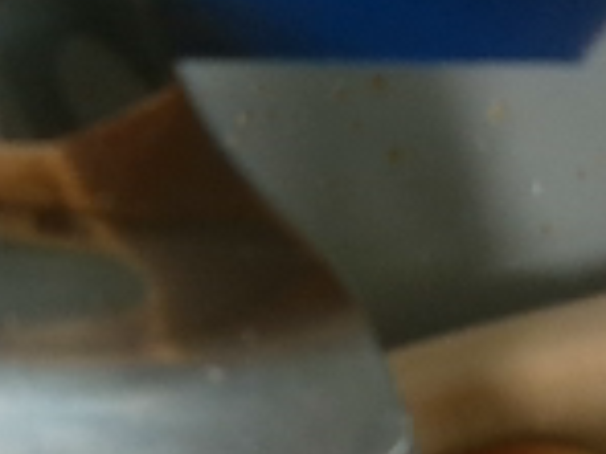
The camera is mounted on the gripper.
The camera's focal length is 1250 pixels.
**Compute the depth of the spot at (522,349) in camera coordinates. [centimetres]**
9.5 cm

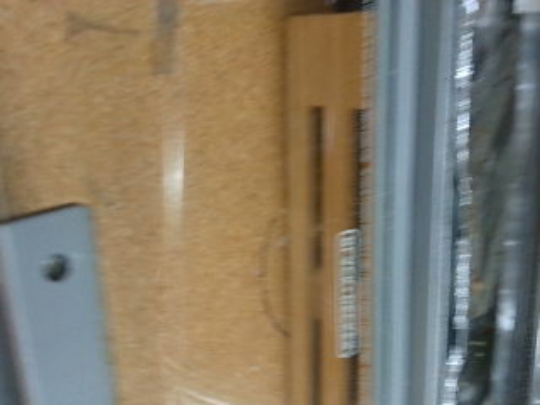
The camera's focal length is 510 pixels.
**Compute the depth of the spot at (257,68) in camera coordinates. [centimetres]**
25.2 cm

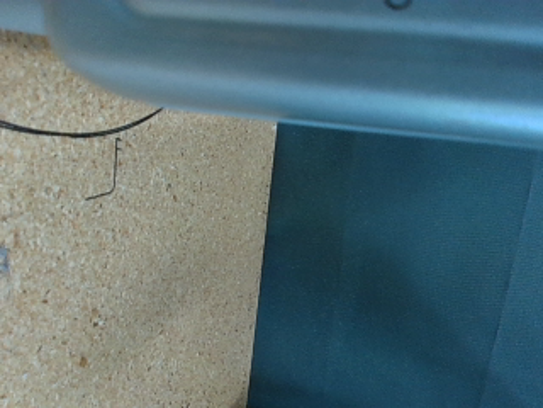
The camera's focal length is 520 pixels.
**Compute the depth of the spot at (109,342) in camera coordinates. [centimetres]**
22.9 cm

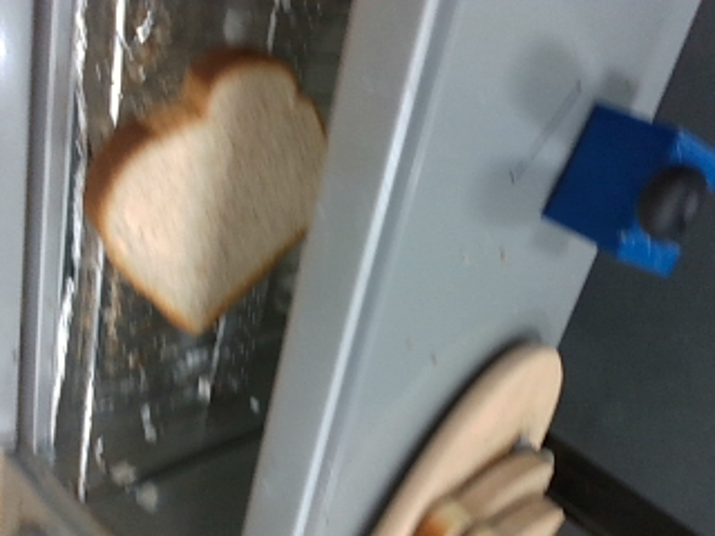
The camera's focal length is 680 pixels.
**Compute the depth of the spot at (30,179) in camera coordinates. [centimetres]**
30.5 cm

